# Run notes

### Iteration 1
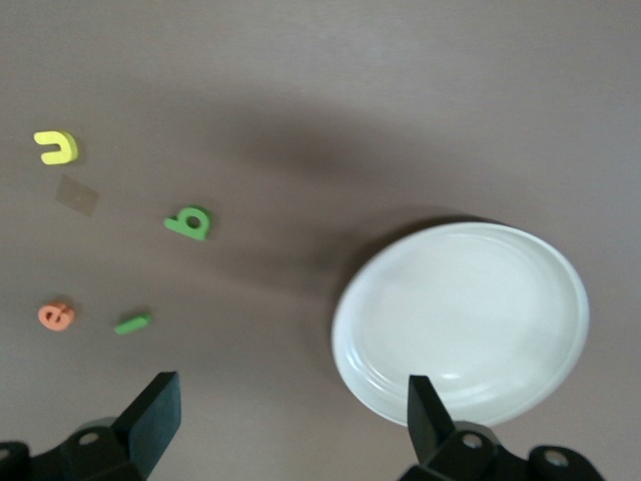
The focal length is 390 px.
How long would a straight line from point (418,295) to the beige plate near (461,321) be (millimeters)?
46
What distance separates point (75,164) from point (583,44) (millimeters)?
368

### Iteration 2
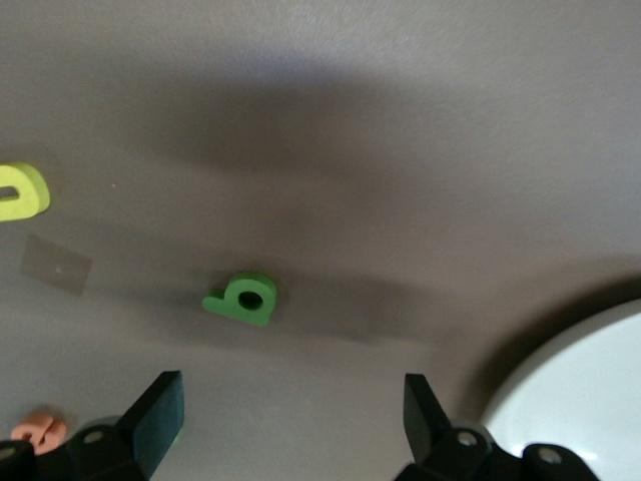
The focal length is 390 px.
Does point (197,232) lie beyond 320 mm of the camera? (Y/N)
N
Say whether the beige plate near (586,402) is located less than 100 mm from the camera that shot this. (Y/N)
N

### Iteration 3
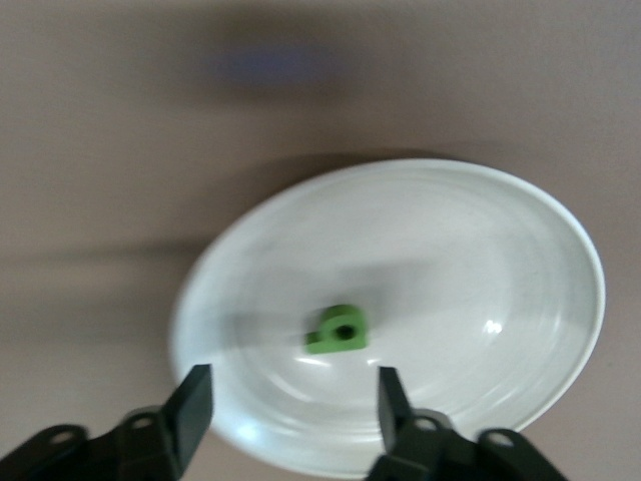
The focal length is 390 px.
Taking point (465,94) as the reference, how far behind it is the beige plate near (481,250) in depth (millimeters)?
31
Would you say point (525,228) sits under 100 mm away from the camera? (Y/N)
N
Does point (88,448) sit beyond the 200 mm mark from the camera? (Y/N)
N
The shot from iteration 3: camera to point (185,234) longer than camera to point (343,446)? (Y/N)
N
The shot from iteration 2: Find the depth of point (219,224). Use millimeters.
175
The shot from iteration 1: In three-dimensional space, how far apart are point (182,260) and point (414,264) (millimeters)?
188
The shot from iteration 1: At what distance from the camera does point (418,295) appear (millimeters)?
318
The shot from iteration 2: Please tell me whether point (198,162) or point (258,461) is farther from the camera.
point (258,461)
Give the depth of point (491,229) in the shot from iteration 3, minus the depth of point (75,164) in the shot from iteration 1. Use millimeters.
-121
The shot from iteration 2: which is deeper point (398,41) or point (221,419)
point (221,419)
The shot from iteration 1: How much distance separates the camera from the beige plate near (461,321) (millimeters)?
327
